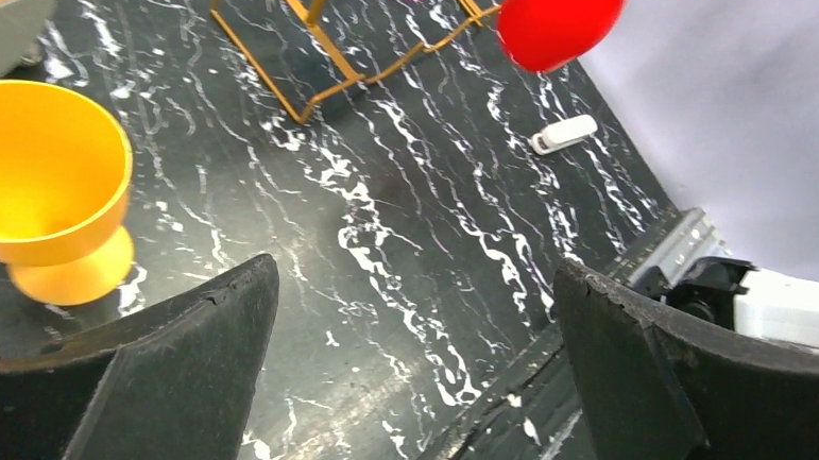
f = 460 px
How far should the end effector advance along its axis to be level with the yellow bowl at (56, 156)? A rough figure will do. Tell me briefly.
111mm or so.
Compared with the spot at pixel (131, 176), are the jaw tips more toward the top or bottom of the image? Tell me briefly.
The jaw tips are nearer the bottom of the image than the spot at pixel (131, 176).
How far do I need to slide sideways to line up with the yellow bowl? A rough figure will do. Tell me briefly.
Approximately 211mm left.
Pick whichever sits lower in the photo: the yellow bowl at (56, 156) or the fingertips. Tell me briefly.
The fingertips are lower in the photo.
